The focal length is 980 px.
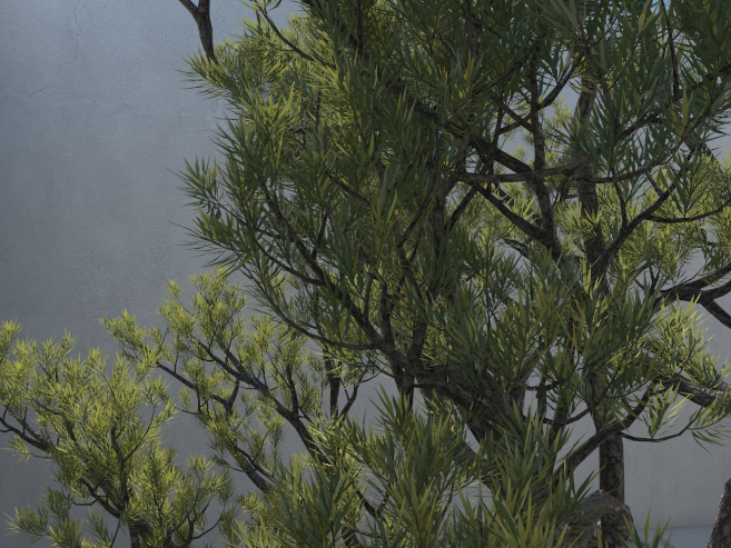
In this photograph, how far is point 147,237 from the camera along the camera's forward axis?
14.4 feet

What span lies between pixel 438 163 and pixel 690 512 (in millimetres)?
5177

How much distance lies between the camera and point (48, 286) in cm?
422

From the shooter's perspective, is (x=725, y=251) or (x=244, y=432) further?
(x=244, y=432)

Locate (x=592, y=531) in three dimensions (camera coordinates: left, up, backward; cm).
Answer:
(-28, -32, -124)

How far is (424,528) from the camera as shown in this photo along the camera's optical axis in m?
0.48

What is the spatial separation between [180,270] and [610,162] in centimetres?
401

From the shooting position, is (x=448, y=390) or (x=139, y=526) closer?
(x=448, y=390)

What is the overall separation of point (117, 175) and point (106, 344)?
2.48 ft

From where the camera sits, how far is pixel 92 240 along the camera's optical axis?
4.30 meters

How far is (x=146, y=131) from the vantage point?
14.4 feet

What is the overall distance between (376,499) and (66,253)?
187 centimetres

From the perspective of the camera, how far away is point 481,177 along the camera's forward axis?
1.99 feet

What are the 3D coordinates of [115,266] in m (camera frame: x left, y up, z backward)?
(1.12, 0.03, -4.33)

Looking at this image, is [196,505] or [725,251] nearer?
[725,251]

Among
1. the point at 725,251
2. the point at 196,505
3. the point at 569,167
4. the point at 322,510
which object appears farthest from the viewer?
the point at 196,505

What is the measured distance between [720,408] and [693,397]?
159 centimetres

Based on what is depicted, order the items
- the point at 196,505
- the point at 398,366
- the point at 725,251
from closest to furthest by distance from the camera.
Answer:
the point at 398,366
the point at 725,251
the point at 196,505

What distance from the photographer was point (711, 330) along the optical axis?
5485mm

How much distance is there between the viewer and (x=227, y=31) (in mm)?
4557

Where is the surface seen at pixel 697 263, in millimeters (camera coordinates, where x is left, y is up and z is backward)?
(-1792, 53, -5468)

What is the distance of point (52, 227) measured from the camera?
13.9 feet

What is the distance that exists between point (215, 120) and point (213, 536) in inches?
75.2
